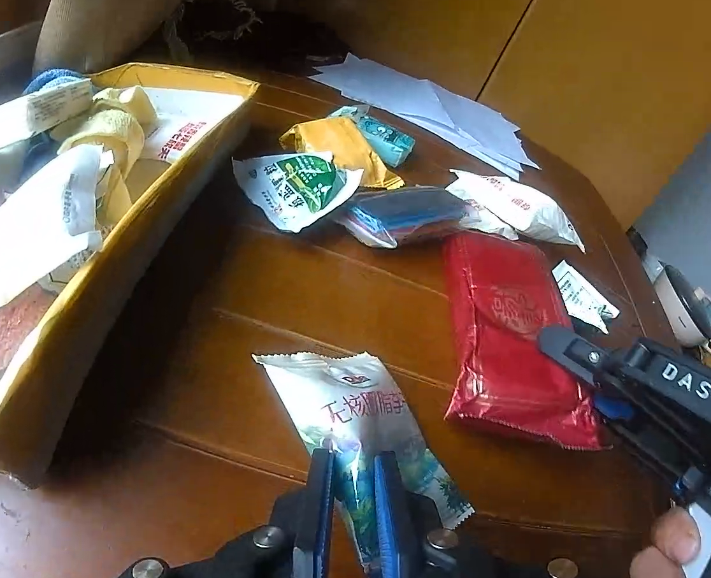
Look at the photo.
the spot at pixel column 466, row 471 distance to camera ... 6 inches
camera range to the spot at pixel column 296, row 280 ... 8 inches
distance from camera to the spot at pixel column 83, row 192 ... 5 inches
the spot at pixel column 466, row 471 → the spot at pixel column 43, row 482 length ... 7 inches
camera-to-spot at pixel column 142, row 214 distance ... 5 inches
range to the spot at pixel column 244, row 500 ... 5 inches
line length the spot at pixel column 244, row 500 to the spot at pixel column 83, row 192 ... 5 inches
